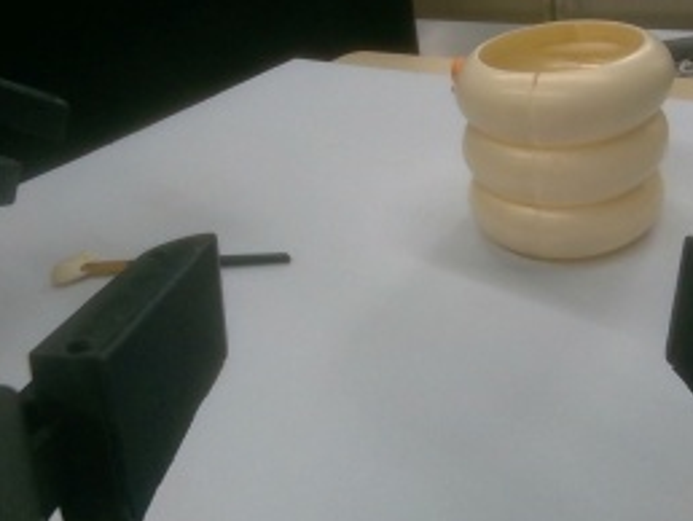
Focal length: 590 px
- the holder est. width: 97 mm
